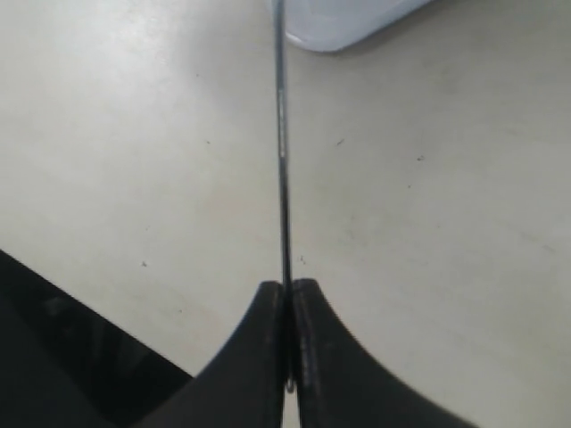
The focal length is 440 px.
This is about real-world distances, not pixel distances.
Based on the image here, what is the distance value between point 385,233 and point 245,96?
0.104m

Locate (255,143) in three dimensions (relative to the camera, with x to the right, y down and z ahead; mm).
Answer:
(-16, -29, 240)

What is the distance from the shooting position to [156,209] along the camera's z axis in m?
0.271

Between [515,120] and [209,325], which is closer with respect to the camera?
[515,120]

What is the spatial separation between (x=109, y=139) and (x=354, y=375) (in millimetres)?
253

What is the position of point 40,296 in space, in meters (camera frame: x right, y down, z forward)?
(-0.193, 0.080, 0.353)

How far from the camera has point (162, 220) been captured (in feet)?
0.886

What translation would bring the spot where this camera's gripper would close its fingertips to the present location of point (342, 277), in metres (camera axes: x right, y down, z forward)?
(0.028, 0.008, 0.105)

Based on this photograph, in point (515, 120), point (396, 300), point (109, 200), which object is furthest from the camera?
point (109, 200)

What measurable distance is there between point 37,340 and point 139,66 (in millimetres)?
252

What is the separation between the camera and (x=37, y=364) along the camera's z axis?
378mm

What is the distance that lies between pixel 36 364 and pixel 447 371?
0.340 m

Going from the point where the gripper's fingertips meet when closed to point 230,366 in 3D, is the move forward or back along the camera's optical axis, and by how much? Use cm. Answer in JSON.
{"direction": "back", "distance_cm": 4.3}

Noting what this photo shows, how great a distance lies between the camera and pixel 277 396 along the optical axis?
0.228 ft

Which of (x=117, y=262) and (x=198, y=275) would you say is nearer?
(x=198, y=275)

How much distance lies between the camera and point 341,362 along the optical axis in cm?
7.7

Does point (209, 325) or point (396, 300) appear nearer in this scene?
point (396, 300)

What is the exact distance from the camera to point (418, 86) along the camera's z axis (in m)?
0.203

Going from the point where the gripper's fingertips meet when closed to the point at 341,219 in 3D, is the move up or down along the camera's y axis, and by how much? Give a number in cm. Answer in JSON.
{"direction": "up", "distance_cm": 2.2}

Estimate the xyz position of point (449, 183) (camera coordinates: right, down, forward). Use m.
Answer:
(0.075, -0.006, 0.200)

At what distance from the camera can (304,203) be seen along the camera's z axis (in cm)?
23.0

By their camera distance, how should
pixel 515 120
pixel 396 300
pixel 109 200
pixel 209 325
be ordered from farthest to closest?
pixel 109 200 > pixel 209 325 > pixel 396 300 > pixel 515 120

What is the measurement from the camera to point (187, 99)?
0.256m

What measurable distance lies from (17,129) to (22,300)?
13.8 centimetres

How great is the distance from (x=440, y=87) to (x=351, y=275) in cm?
9.9

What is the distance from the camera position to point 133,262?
282mm

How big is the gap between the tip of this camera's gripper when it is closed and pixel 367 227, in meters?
0.107
